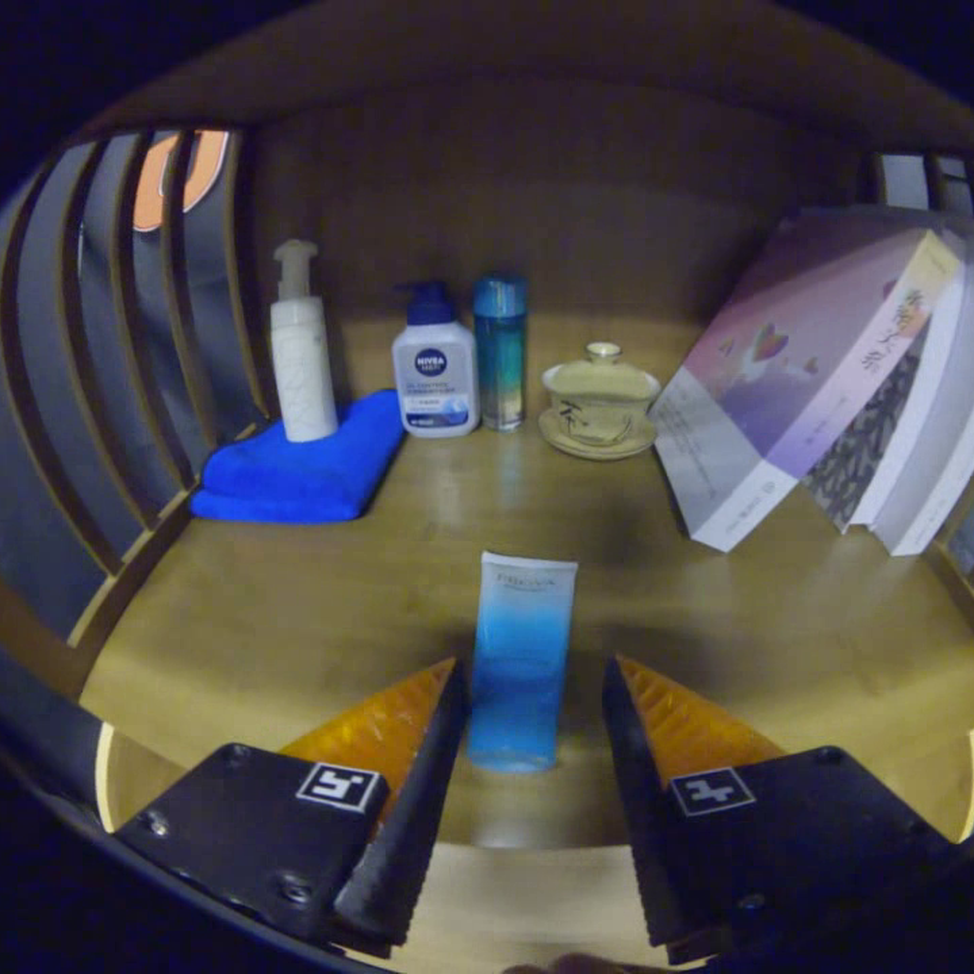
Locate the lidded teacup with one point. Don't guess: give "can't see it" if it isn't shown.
(599,395)
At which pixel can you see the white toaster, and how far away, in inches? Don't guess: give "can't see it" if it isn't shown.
can't see it
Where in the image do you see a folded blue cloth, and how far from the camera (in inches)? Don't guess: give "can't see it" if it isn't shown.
(302,474), 9.7 in
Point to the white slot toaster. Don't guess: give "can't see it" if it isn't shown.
can't see it
